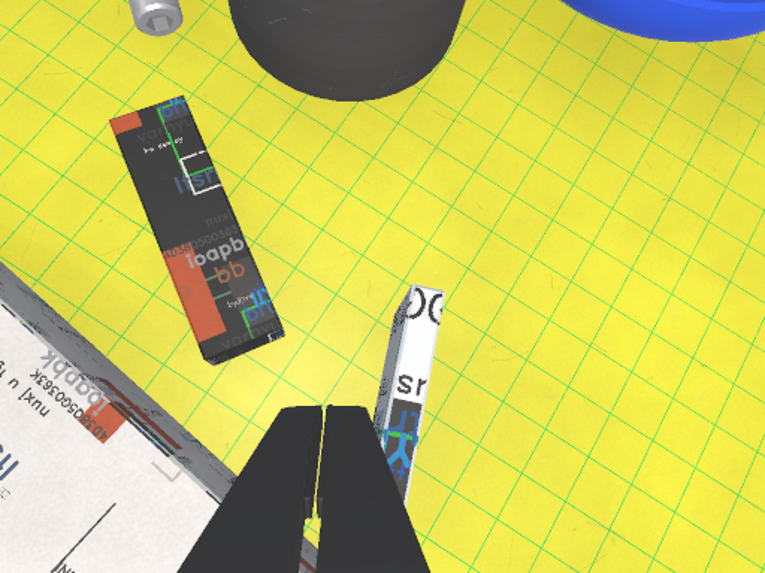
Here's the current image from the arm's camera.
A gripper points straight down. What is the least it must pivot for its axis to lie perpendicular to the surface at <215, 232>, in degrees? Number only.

0

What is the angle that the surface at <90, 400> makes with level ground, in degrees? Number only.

1

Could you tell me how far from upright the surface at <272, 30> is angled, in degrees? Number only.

0

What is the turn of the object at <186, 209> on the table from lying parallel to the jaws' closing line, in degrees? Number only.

66

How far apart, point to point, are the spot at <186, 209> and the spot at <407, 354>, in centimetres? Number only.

7.8

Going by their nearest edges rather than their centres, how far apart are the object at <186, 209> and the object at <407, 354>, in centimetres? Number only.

3.1

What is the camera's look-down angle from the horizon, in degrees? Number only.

75

